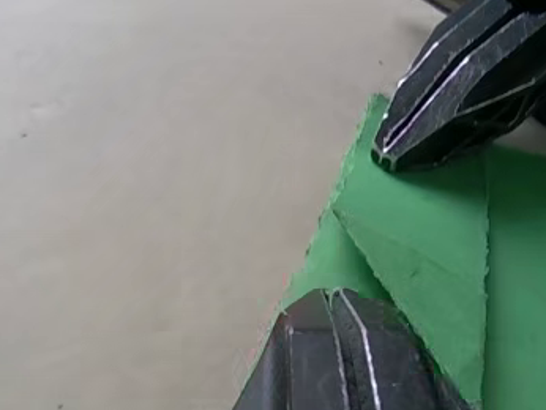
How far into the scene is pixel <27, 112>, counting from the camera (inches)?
about 6.3 inches
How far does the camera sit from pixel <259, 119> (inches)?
about 6.7 inches
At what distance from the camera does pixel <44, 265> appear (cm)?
about 12.3 centimetres
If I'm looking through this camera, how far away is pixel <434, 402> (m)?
about 0.065 metres
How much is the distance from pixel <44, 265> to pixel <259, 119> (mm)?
about 71 millimetres
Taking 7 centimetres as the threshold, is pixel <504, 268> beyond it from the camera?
yes
